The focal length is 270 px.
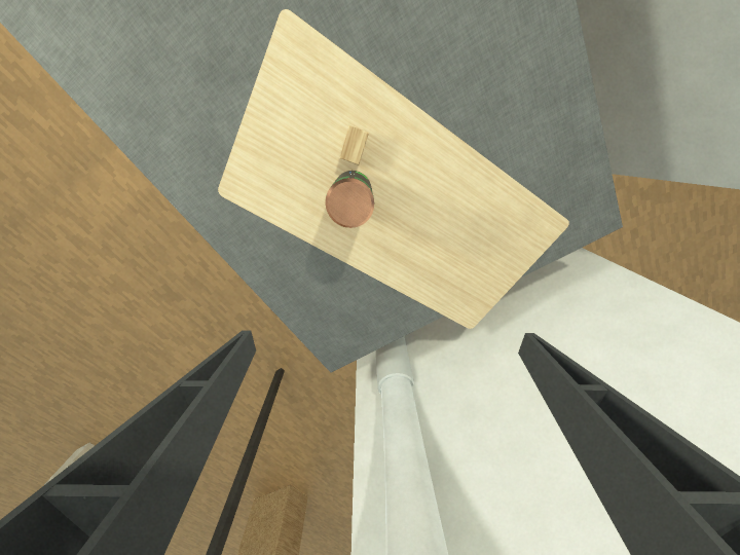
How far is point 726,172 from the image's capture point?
1.506 feet

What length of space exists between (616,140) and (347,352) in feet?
2.58

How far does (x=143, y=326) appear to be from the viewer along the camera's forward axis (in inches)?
59.93

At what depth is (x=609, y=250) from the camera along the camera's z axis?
1385 mm

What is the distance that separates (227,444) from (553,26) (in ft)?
8.56

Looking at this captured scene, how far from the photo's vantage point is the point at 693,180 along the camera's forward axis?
1.689ft

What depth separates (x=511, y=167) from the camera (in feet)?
1.52

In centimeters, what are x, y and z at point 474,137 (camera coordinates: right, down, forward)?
(16.9, -22.8, 44.1)

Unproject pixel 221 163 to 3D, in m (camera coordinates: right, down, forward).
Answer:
(-0.246, -0.188, 0.450)

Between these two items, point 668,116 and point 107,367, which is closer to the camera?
point 668,116

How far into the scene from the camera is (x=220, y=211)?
48.3 centimetres

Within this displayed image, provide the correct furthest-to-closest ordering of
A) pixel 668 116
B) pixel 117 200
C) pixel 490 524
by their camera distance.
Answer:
pixel 117 200, pixel 668 116, pixel 490 524

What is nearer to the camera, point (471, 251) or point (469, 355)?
point (471, 251)

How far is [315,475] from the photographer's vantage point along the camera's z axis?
219.6 cm

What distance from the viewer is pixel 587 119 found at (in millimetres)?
434

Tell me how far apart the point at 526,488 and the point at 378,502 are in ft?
0.83

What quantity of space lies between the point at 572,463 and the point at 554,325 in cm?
26.8
